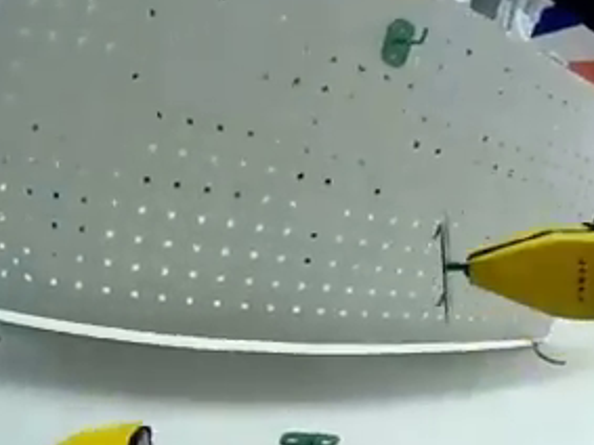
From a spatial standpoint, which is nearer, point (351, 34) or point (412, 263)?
point (351, 34)

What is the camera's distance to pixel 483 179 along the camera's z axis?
17.15 inches

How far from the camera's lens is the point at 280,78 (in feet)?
1.147

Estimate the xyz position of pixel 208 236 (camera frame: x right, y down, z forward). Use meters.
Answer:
(-0.076, 0.012, 0.379)

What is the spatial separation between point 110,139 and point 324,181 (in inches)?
7.38

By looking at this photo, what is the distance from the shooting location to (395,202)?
0.416m

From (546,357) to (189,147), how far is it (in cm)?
52.1

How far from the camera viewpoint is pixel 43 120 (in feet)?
1.015

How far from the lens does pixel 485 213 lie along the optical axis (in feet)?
1.481

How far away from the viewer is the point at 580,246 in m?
0.112

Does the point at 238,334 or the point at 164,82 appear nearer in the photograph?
the point at 164,82

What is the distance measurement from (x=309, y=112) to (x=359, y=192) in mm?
89

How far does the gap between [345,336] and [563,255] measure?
0.358 m

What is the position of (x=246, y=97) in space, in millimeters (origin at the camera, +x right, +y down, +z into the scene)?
(-43, -99, 348)

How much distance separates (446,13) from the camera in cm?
36.2

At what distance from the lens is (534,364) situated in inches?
19.73

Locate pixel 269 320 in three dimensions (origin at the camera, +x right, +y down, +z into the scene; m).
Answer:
(-0.028, 0.093, 0.423)

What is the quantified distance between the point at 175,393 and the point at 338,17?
1.101ft

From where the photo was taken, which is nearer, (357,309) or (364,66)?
(364,66)

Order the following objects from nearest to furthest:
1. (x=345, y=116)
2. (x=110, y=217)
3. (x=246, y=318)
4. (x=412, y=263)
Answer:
(x=110, y=217) < (x=345, y=116) < (x=246, y=318) < (x=412, y=263)

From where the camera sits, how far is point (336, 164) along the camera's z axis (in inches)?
15.26

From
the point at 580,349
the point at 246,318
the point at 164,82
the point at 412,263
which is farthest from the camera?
the point at 580,349

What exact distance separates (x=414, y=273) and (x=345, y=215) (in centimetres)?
10.8
